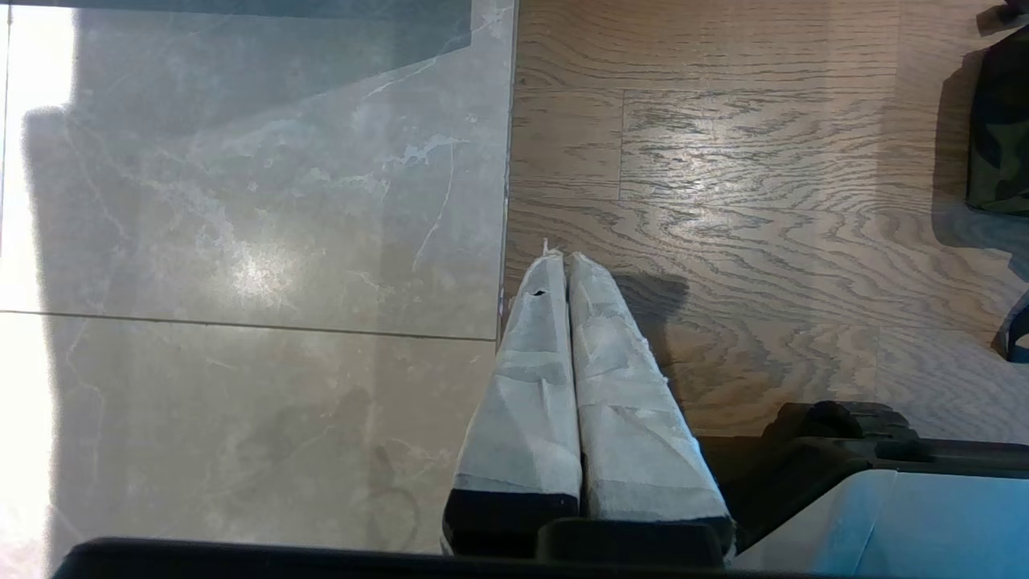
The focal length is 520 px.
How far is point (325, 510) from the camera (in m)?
0.614
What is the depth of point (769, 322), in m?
0.598
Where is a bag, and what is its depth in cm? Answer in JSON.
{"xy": [1000, 128], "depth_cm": 54.1}
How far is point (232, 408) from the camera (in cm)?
61.4
